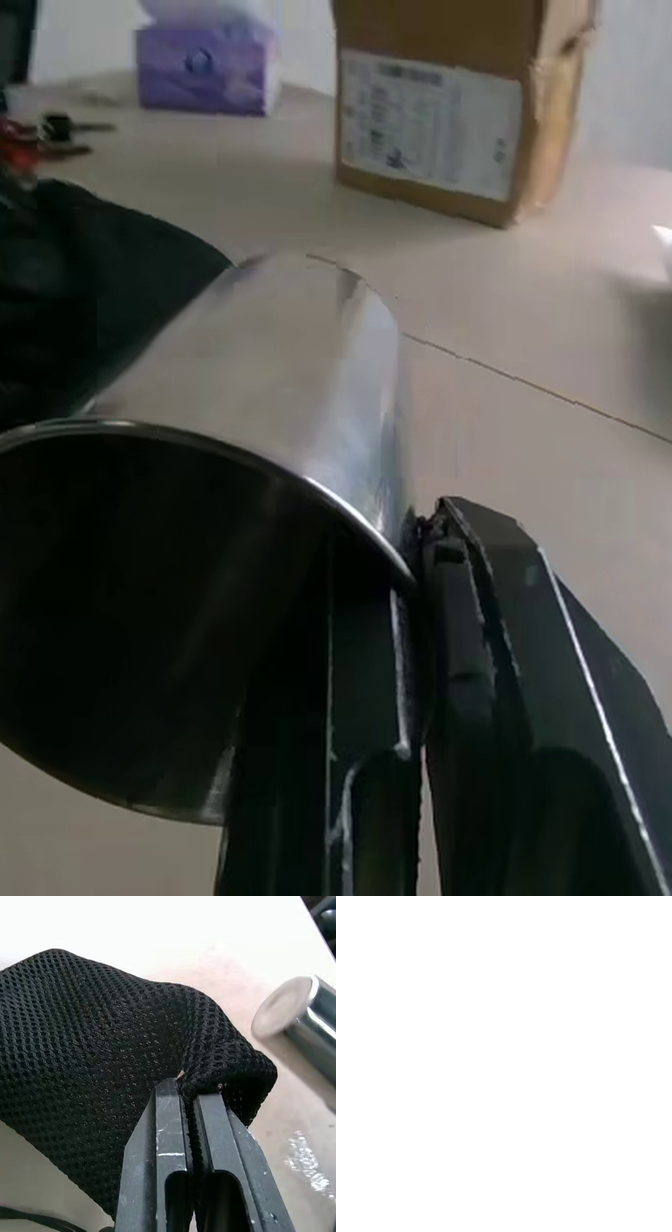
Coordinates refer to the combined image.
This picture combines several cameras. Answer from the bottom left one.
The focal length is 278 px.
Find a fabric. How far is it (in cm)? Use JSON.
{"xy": [84, 1051], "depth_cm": 11.2}
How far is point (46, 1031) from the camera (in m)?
0.116
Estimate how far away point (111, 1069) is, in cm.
10.7
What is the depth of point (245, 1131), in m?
0.067
